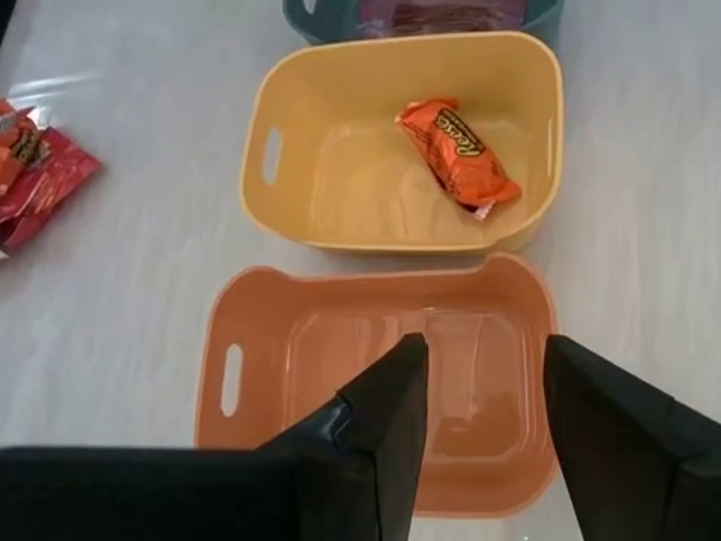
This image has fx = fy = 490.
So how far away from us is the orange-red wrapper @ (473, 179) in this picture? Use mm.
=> Approx. 259 mm
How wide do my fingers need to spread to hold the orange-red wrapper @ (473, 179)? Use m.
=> Approx. 0.030 m
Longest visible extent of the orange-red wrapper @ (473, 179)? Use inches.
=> Approx. 2.8 in
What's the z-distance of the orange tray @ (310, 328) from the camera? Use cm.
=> Approx. 26.8 cm
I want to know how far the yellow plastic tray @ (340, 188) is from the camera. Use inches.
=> Approx. 11.5 in
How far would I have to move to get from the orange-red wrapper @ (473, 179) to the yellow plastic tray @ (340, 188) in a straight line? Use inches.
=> Approx. 3.3 in
